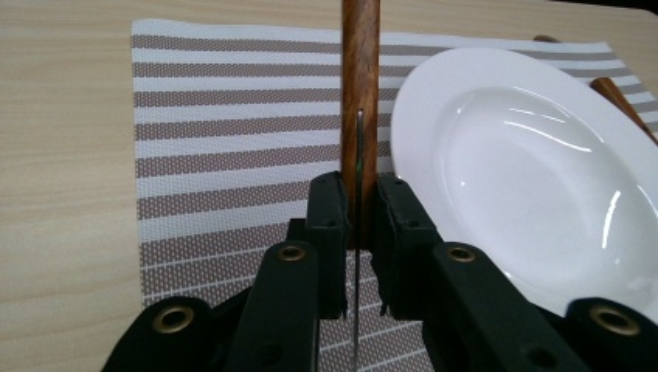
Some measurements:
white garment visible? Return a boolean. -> false
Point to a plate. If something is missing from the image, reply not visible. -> column 528, row 169
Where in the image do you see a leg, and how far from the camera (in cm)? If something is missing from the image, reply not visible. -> not visible
